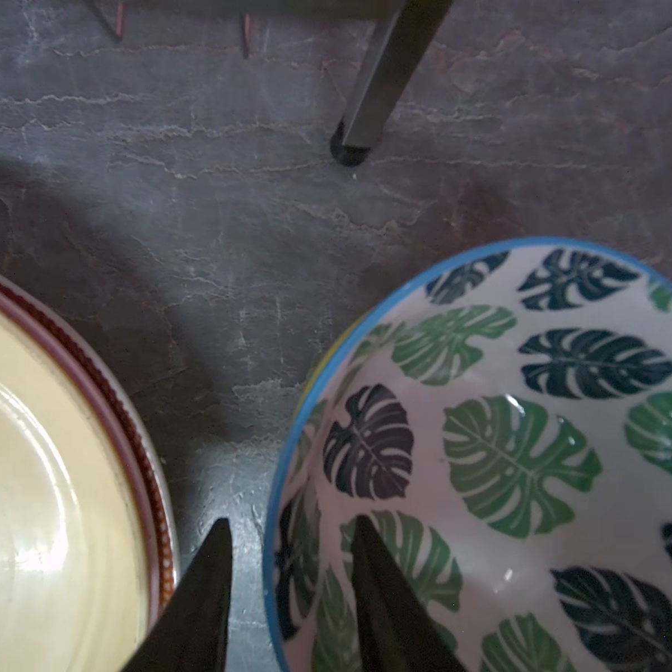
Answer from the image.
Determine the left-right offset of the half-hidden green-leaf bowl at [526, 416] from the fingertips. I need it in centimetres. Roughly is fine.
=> 8 right
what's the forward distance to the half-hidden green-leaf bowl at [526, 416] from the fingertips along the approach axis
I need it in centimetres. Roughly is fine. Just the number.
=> 4
